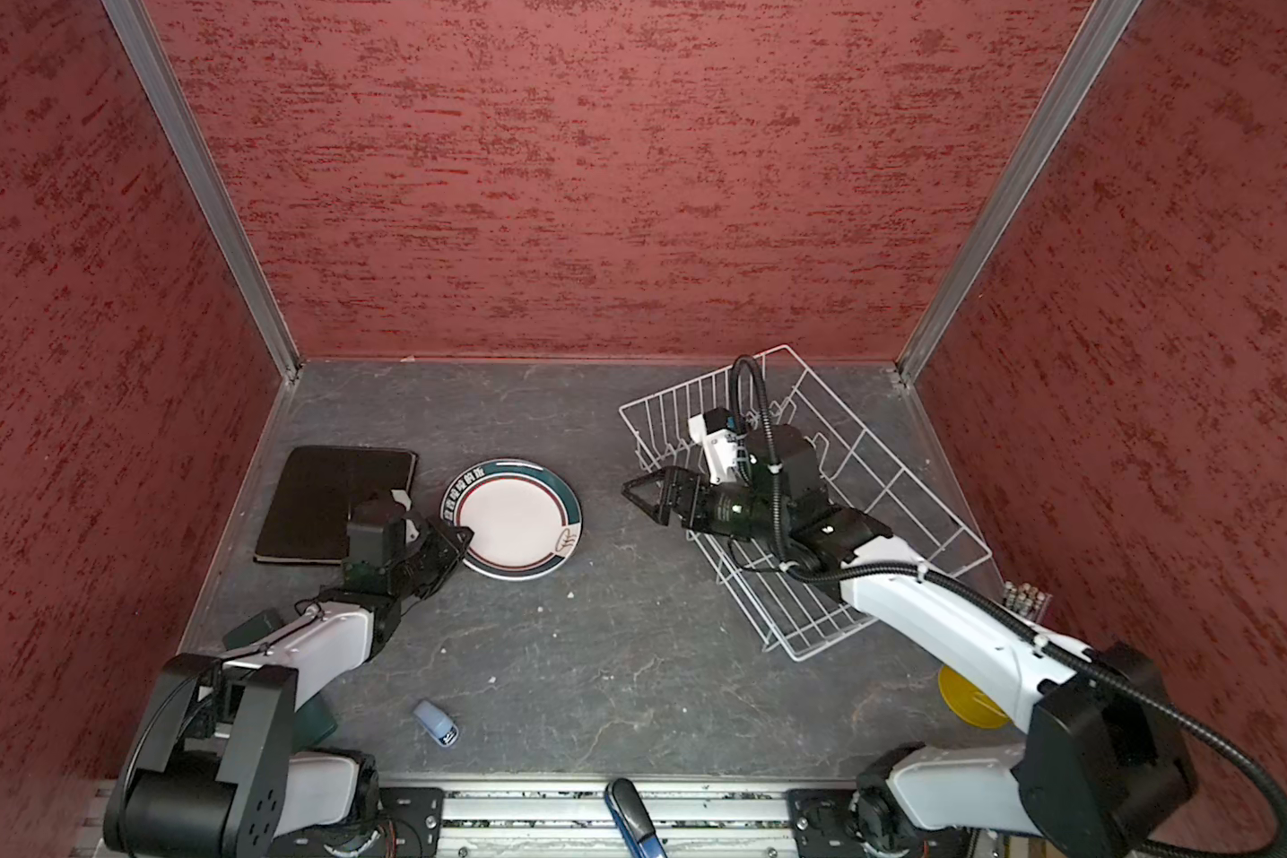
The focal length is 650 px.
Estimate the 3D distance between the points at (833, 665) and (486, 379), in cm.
74.8
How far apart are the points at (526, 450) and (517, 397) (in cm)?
12.7
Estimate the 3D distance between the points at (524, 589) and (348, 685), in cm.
26.4
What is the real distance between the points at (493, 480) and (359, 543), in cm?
30.5
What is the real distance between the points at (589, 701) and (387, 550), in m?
0.34
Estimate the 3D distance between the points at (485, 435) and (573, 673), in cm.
44.4
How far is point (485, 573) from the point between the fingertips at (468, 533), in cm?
8.0
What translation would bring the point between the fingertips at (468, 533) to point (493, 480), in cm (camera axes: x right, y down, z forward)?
2.8, -7.0, 6.4
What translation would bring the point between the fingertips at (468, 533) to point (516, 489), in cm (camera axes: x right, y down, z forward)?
6.3, -5.7, 5.5
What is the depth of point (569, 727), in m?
0.83
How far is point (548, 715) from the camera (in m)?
0.84
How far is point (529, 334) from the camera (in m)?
1.24
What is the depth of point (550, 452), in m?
1.11
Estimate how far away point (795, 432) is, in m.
0.66
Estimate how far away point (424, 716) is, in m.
0.81
